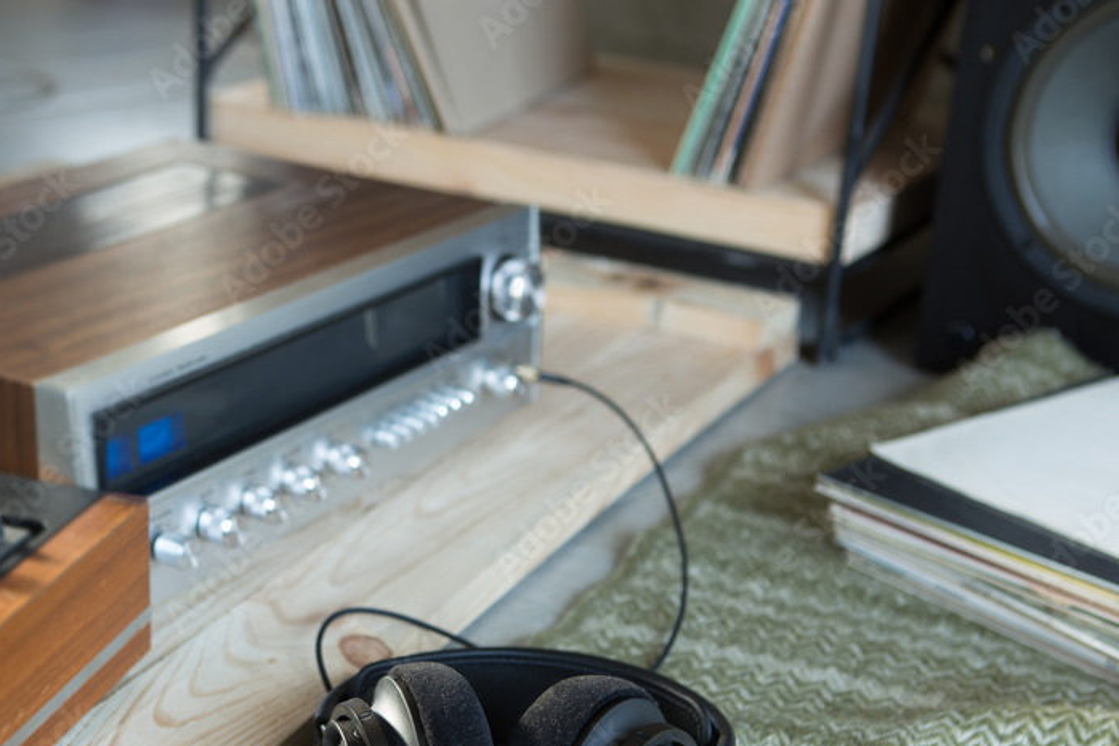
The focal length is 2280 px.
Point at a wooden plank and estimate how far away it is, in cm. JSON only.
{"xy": [603, 164], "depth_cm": 175.8}
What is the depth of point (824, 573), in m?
1.365
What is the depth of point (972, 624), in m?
1.306
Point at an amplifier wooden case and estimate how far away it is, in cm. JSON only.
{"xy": [24, 299], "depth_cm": 122.9}
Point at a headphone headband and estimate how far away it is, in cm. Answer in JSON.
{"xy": [545, 669], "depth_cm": 108.7}
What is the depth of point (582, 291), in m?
1.767
